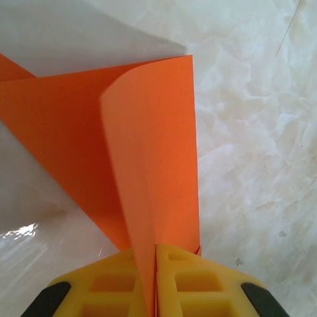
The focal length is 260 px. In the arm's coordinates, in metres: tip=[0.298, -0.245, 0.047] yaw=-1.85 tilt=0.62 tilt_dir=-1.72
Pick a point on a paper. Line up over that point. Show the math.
Paper: at (145, 145)
Where the gripper would land: (118, 217)
Offset right in the picture ≈ 0.015 m
Offset up in the picture ≈ 0.030 m
Picture right, in the arm's axes = (cos(yaw), sin(yaw)) = (cos(-1.85), sin(-1.85)) = (-0.276, -0.961)
Picture up, in the arm's axes = (-sin(yaw), cos(yaw)) = (0.961, -0.276)
Move = offset right × picture right + offset up × picture up = 0.015 × (-0.276, -0.961) + 0.030 × (0.961, -0.276) = (0.025, -0.023) m
Target = tip + move = (0.298, -0.245) + (0.025, -0.023) = (0.323, -0.268) m
Distance to move = √(0.025² + (-0.023)²) = 0.034 m
Lined up before the move (within 0.02 m)? 0.034 ≥ 0.02, so no
